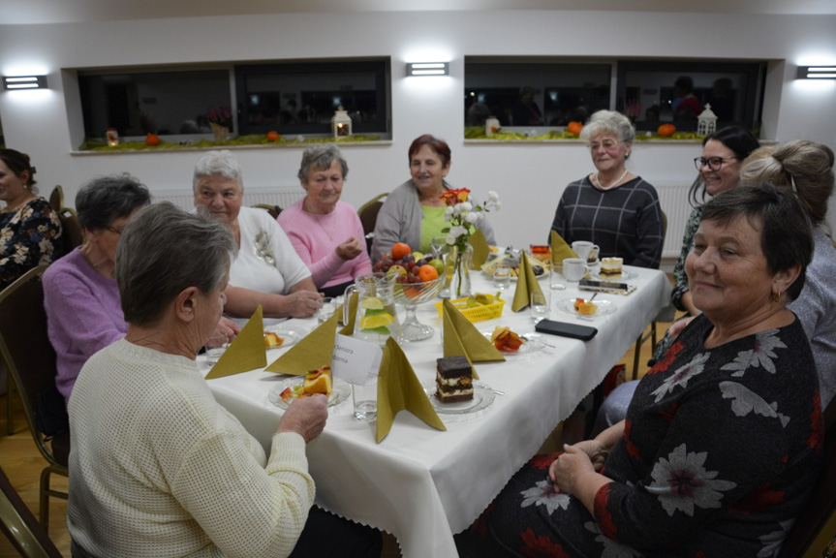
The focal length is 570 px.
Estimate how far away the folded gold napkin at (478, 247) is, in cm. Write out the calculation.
Opposite edges: (476, 229), (480, 269)
Real size ≈ 18.6 cm
Size in the image = √((480 − 476)² + (269 − 229)²) = 40 px
Depth = focal length × real size ÷ size in the image = 570 × 18.6 ÷ 40 = 265.1 cm
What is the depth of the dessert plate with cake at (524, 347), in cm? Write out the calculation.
Opposite edges: (484, 335), (545, 347)
Real size ≈ 18.0 cm
Size in the image = √((545 − 484)² + (347 − 335)²) = 62 px
Depth = focal length × real size ÷ size in the image = 570 × 18.0 ÷ 62 = 165.5 cm
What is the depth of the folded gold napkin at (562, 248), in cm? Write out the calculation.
Opposite edges: (552, 229), (573, 258)
Real size ≈ 15.7 cm
Size in the image = √((573 − 552)² + (258 − 229)²) = 36 px
Depth = focal length × real size ÷ size in the image = 570 × 15.7 ÷ 36 = 248.6 cm
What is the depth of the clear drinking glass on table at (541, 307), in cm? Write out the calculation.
Opposite edges: (534, 293), (533, 324)
Real size ≈ 10.6 cm
Size in the image = √((534 − 533)² + (324 − 293)²) = 31 px
Depth = focal length × real size ÷ size in the image = 570 × 10.6 ÷ 31 = 194.9 cm
